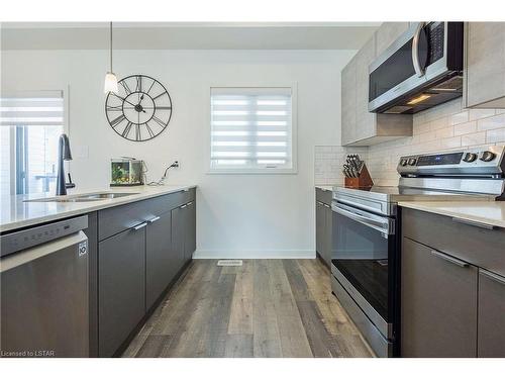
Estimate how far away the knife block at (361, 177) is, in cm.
305.7
